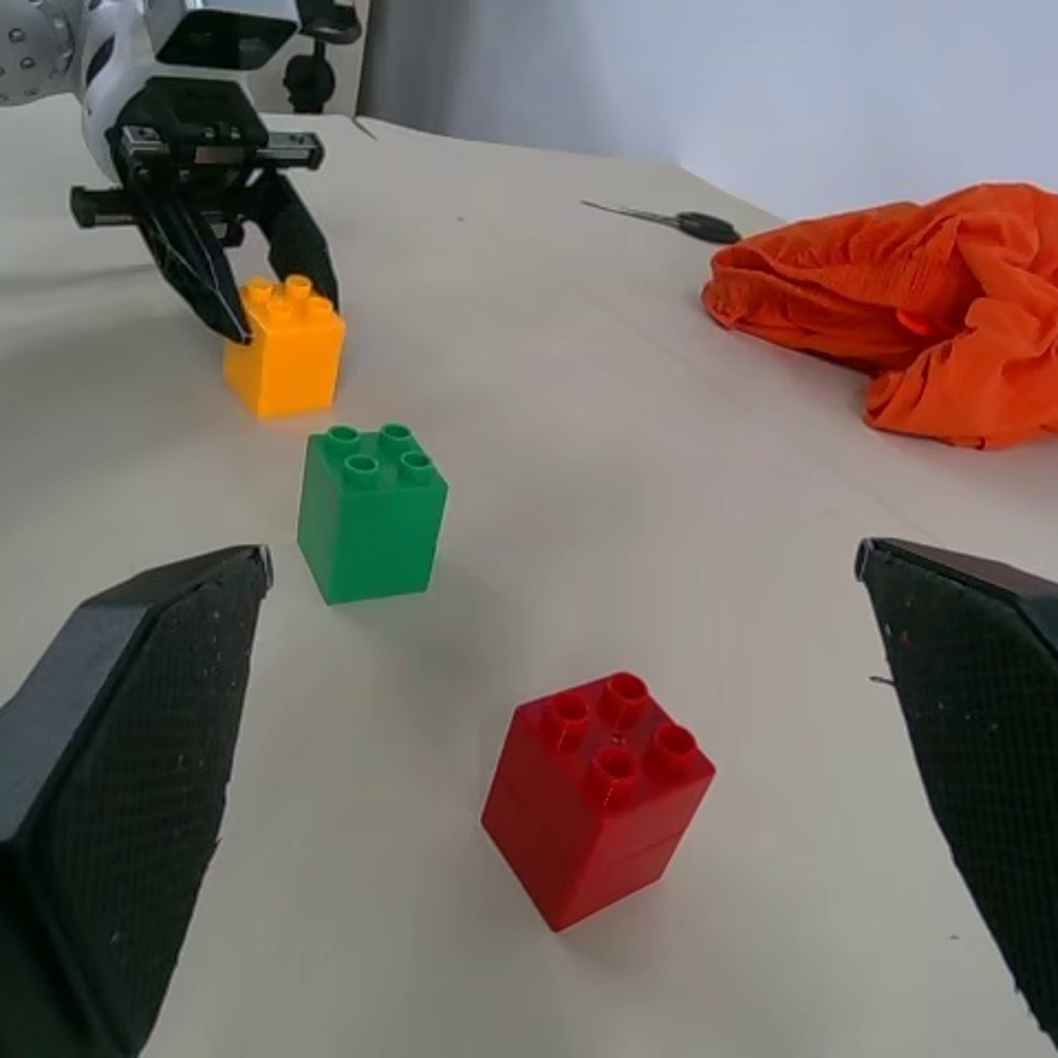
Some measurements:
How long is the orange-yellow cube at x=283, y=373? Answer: 5.1 centimeters
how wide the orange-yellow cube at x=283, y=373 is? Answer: 3.3 centimeters
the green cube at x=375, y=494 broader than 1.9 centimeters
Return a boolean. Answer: True
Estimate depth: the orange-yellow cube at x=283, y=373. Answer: 31.6 centimeters
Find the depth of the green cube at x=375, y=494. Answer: 23.5 centimeters
